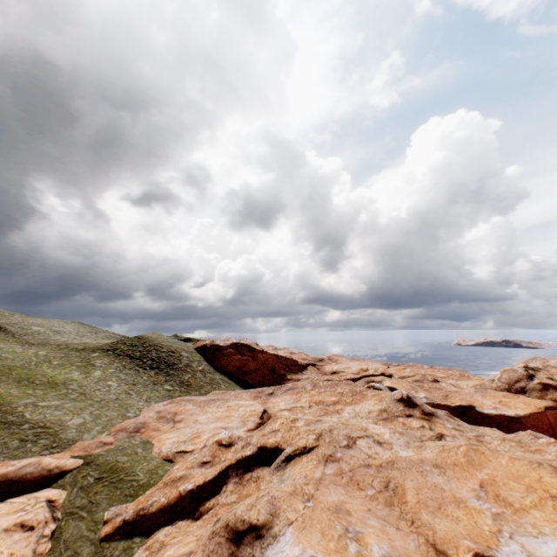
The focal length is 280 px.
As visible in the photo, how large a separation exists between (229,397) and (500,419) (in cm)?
3826

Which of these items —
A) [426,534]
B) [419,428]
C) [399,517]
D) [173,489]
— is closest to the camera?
[426,534]

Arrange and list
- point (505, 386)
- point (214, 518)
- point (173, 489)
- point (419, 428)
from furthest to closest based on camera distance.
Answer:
point (505, 386), point (419, 428), point (173, 489), point (214, 518)

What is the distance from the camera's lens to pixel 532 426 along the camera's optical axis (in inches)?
1519

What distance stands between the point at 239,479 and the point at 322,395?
23.2m

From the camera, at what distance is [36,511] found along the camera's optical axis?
16.8 m

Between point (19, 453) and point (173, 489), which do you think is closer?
point (173, 489)

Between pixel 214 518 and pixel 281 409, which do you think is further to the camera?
pixel 281 409

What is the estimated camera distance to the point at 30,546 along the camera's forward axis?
604 inches

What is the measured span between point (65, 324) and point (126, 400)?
53.2 meters

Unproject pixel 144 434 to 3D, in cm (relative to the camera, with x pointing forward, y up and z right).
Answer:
(2803, -1572, -1353)

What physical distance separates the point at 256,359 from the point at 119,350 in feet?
83.8

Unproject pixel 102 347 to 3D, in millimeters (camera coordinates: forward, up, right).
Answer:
(50000, -12422, -31641)

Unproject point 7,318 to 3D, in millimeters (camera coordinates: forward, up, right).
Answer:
(64500, -9373, -62787)

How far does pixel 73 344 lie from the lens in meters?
53.4

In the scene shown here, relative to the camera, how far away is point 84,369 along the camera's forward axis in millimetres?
40719

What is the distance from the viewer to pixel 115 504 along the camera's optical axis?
1930cm

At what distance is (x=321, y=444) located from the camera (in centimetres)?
2336

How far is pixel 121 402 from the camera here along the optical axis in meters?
34.5

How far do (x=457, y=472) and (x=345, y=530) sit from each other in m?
11.1

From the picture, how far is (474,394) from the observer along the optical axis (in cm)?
4866

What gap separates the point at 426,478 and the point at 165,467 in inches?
810

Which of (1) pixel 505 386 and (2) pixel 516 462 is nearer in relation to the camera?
(2) pixel 516 462
